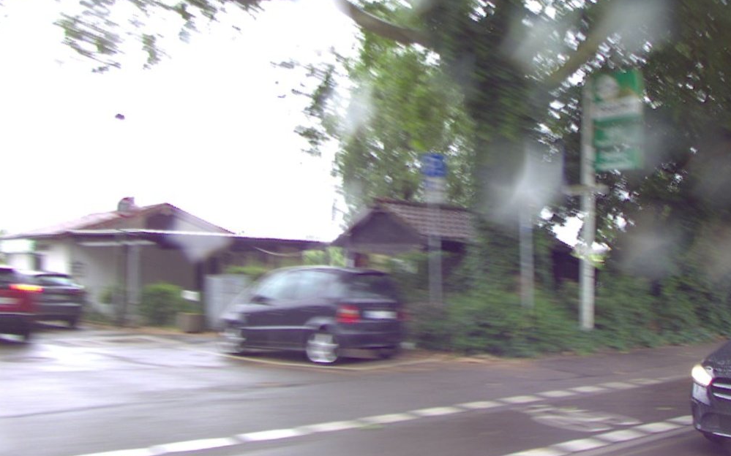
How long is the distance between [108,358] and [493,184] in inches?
277

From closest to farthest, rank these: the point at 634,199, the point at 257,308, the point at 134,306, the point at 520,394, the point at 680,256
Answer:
the point at 520,394
the point at 257,308
the point at 680,256
the point at 634,199
the point at 134,306

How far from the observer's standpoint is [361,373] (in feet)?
30.7

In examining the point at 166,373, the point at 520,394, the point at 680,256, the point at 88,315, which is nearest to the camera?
the point at 520,394

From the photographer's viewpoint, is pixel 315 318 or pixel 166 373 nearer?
pixel 166 373

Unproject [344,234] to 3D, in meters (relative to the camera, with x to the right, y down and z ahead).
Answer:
(-0.54, 0.17, 19.26)

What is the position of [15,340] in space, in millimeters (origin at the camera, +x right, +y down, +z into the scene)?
(-6526, 2028, 13764)

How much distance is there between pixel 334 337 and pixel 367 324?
1.87 ft

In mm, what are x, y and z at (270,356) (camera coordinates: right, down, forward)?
(-1553, 2059, 11932)

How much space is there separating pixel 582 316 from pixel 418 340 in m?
3.37

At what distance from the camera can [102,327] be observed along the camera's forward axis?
59.6 ft

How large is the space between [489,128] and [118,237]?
45.3 ft

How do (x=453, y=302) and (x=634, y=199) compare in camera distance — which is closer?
(x=453, y=302)

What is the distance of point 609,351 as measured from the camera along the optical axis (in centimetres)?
1245

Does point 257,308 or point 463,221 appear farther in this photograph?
point 463,221

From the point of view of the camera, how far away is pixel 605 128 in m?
13.4

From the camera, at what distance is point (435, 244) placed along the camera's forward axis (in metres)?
16.4

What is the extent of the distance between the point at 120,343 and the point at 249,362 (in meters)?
4.14

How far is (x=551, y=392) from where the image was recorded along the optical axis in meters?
8.70

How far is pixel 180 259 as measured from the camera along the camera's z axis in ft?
93.6

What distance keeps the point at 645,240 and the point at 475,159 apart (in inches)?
249

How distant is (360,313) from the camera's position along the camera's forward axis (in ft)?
37.9

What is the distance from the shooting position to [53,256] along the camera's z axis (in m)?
27.1
